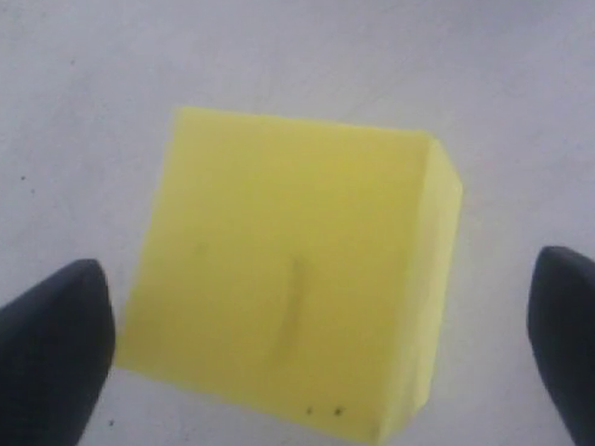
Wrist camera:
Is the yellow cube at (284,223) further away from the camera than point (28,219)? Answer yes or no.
No
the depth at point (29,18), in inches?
9.7
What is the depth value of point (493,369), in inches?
6.3
